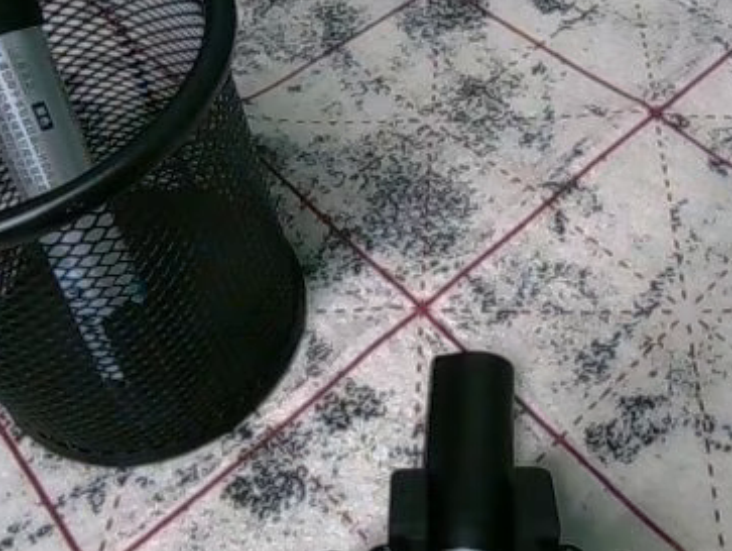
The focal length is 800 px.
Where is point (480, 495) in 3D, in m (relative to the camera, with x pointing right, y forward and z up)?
(0.023, 0.160, -0.044)

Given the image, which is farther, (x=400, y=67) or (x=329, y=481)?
(x=400, y=67)

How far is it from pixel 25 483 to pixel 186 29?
11.4cm

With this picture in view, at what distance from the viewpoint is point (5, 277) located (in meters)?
0.132

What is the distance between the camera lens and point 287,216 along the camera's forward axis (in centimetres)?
23.3

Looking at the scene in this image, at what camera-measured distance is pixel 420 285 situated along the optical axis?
0.215m

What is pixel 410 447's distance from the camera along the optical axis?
19.2 cm

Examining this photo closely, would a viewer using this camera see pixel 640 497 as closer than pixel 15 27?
No

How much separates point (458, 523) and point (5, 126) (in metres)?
0.112

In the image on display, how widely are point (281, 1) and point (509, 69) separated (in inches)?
3.53

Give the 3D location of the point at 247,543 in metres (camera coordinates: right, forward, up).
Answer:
(-0.027, 0.185, -0.061)

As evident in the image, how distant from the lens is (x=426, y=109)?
250 mm

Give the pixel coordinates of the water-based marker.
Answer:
[472, 465]

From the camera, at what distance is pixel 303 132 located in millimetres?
251

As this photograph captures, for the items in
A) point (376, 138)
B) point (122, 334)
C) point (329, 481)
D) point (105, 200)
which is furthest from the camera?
point (376, 138)

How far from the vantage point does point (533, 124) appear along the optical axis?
0.794ft

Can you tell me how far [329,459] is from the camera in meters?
0.193

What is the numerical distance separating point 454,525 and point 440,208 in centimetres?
9.8
